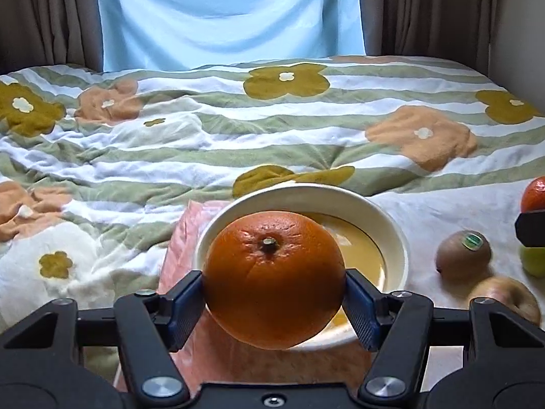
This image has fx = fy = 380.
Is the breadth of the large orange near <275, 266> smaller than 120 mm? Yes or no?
Yes
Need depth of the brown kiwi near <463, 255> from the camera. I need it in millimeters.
323
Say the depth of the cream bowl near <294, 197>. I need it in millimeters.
412
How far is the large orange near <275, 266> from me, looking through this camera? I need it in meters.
0.123
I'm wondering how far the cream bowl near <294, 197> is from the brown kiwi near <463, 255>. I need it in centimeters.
18.8
